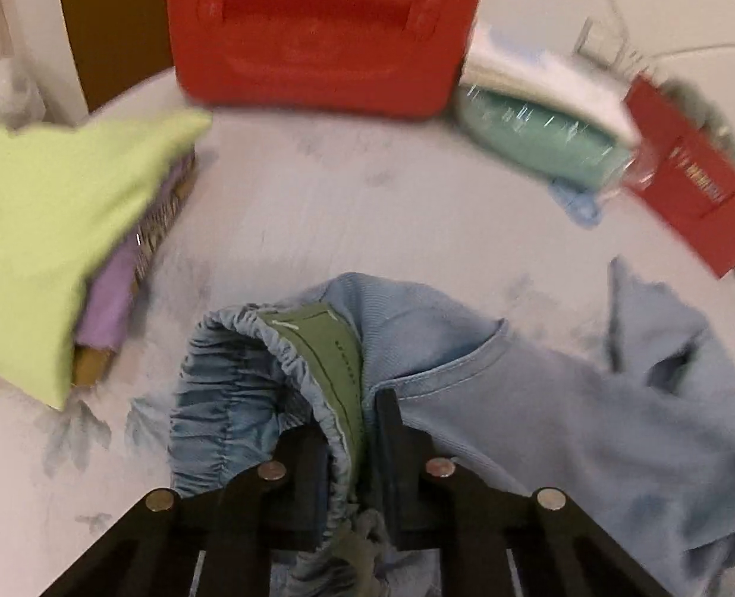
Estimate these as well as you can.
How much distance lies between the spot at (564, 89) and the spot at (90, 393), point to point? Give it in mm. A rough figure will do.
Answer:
420 millimetres
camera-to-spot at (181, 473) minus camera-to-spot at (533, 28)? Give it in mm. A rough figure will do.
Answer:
-287 millimetres
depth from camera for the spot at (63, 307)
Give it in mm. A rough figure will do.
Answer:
140 millimetres
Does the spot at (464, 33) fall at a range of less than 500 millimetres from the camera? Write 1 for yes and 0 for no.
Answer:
1
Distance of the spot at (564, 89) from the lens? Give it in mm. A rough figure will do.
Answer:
244 millimetres
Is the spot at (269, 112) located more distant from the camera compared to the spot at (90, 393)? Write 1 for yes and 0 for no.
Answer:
1
